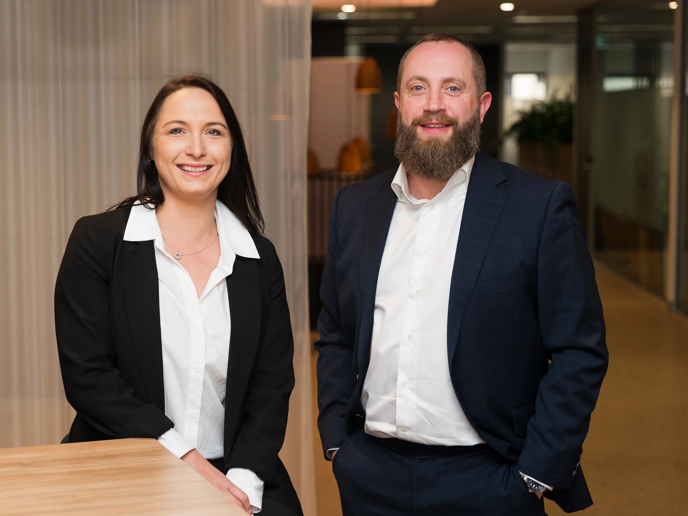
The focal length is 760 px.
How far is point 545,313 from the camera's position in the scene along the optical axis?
180 cm

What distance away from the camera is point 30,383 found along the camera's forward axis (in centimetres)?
301

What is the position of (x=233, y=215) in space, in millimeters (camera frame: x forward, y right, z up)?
(2076, -303, 116)

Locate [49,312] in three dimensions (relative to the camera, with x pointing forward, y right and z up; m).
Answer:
(2.97, -1.16, -0.22)

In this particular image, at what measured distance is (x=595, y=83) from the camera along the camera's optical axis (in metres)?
9.83

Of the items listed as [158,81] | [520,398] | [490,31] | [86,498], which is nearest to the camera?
[86,498]

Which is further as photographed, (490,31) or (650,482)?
(490,31)

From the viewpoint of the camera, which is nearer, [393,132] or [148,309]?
[148,309]

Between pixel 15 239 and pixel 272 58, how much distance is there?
1.22 metres

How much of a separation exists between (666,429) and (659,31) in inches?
185

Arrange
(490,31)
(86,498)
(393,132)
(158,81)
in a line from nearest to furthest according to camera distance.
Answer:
(86,498) → (158,81) → (393,132) → (490,31)

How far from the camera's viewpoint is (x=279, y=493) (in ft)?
6.26

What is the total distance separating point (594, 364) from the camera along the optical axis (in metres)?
1.78

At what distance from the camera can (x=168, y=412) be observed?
1889mm

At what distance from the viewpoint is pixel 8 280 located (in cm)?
296

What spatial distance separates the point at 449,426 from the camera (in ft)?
6.07

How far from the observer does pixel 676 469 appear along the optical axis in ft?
12.3

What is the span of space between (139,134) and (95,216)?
958 mm

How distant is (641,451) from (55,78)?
335 centimetres

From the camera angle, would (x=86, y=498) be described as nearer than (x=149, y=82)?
Yes

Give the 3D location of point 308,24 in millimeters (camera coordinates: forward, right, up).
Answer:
(2780, -129, 857)

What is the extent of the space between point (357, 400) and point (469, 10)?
1009 cm

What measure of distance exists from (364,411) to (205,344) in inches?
17.7
